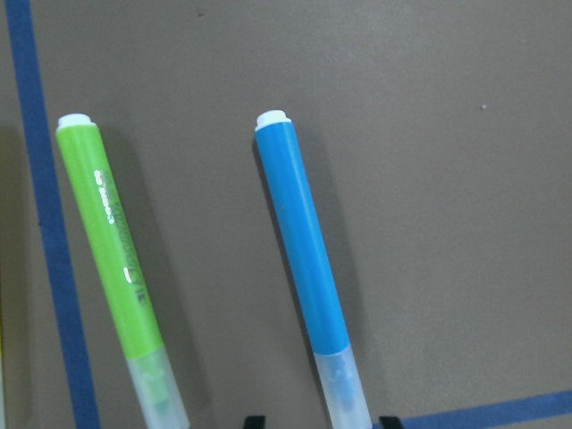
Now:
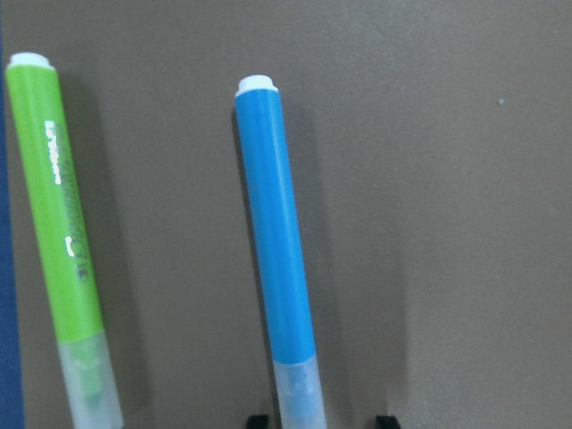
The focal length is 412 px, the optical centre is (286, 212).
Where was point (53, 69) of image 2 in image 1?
[94, 125]
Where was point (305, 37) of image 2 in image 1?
[307, 70]
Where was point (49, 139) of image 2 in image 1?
[100, 186]
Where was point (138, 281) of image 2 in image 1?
[187, 299]
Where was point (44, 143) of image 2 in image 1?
[96, 190]
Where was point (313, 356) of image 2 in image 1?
[348, 345]
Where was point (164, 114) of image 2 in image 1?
[193, 152]
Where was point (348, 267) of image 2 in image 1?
[368, 266]
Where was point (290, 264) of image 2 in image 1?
[320, 268]
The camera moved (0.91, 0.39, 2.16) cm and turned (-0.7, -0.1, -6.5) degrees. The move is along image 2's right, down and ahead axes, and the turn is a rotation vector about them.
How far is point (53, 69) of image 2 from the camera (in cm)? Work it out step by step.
Match in image 1: (94, 125)
Lens distortion: small
With the camera's turn undone = (94, 125) rotated by (0.7, 0.1, 6.5) degrees = (106, 99)
Disparity in x = 106 - 53 = 53 px
Pixels from centre = 106 - 286 = -180 px
Depth = (focal length * move right - pixels from centre * move ahead) / disparity = (412 * 0.91 - (-180) * 2.16) / 53 = (374.92 - (-388.8)) / 53 = 763.72 / 53 = 14.4 cm
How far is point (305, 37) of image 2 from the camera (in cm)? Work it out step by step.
Match in image 1: (307, 70)
Lens distortion: small
With the camera's turn undone = (307, 70) rotated by (0.7, 0.1, 6.5) degrees = (324, 68)
Disparity in y = 68 - 37 = 31 px
Pixels from centre = 68 - 212 = -144 px
Depth = (focal length * move down - pixels from centre * move ahead) / disparity = (412 * 0.39 - (-144) * 2.16) / 31 = (160.68 - (-311.04)) / 31 = 471.72 / 31 = 15.2 cm
